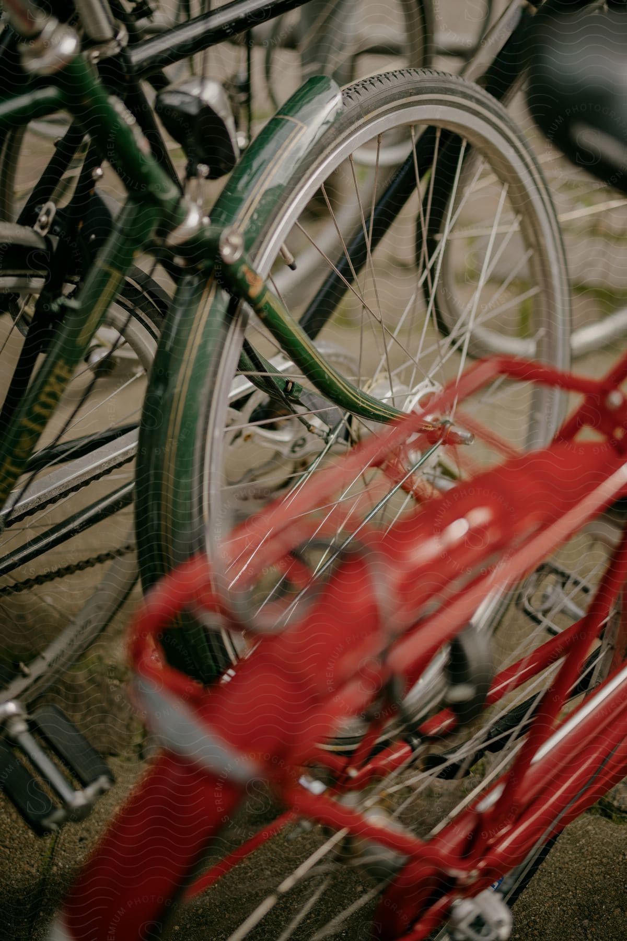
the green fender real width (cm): 5.8
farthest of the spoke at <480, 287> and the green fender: spoke
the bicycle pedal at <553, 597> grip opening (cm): 8.0
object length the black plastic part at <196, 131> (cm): 8.7
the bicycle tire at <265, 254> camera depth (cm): 82.3
